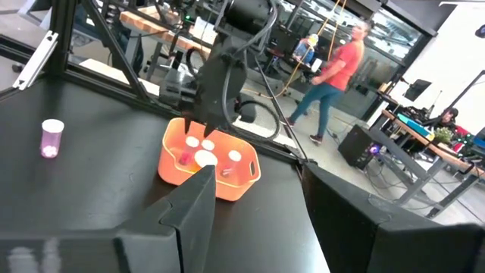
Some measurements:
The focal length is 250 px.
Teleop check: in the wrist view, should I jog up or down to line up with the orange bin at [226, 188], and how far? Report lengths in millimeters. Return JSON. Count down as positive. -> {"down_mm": 206}
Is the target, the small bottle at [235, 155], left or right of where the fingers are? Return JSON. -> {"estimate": "left"}
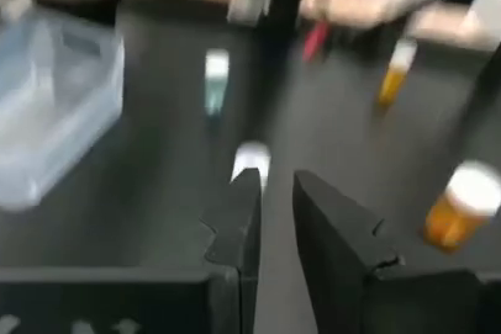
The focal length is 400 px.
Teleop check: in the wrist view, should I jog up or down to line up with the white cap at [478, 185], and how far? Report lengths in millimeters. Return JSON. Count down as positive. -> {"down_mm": 129}
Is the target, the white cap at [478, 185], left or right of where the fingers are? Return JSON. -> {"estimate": "right"}
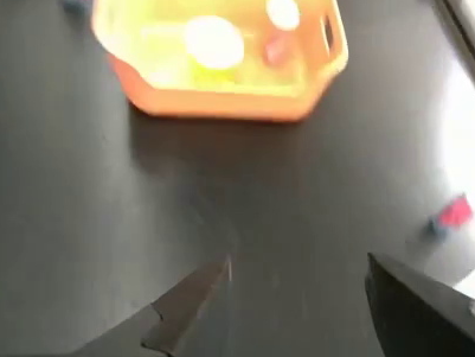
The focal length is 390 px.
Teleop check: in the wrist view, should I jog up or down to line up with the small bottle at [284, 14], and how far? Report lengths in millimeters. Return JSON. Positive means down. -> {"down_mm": -97}
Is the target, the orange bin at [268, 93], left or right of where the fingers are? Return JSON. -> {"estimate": "left"}
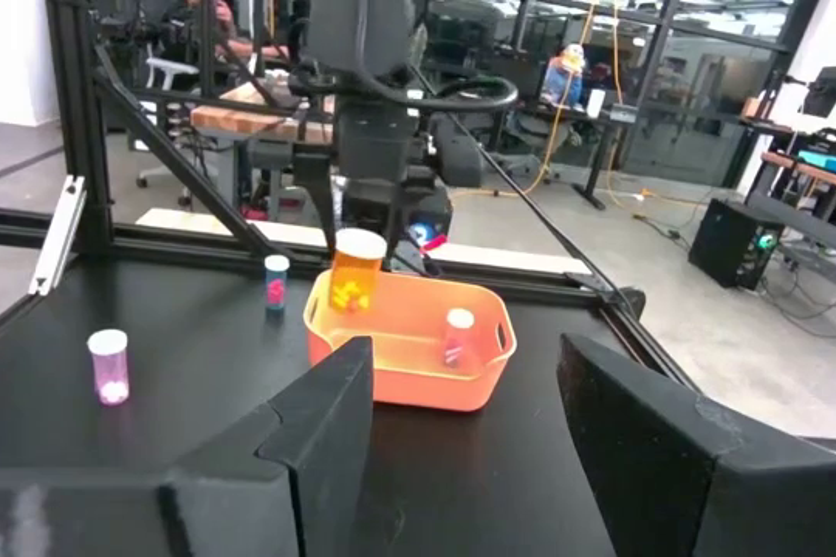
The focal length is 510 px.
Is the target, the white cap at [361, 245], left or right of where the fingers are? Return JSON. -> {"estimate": "left"}
